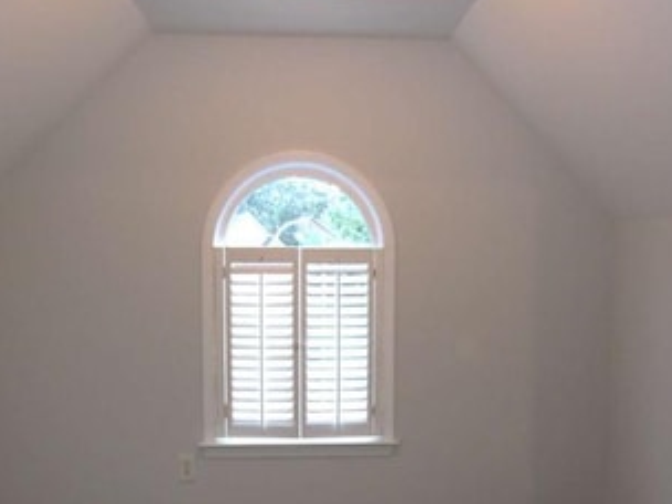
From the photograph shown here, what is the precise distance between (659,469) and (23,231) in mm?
3144

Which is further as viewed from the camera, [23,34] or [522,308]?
[522,308]

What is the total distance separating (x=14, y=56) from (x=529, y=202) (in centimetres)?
233

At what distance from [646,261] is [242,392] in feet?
6.68

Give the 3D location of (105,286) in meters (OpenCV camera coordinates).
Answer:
(-1.12, 0.18, 3.19)

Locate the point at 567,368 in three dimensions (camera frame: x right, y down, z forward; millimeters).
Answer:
(1175, 598, 3261)

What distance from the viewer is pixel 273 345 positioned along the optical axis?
10.7ft

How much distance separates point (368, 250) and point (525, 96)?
1032 millimetres

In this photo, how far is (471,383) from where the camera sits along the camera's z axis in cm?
324

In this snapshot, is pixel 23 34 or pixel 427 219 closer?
pixel 23 34

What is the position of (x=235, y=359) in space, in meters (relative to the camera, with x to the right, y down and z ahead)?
(-0.51, 0.55, 3.27)

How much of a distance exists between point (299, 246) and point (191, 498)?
4.49 ft

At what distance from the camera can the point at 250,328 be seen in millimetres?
3265

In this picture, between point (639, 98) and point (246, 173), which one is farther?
point (246, 173)

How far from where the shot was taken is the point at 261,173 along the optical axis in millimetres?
3293

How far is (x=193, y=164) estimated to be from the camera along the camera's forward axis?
3.22m

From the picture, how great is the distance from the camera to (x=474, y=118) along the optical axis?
3.27 metres

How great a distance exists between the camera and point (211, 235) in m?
3.23

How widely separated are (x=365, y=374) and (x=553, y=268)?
109 cm

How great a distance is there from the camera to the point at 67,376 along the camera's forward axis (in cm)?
318

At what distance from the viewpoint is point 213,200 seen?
3.23m
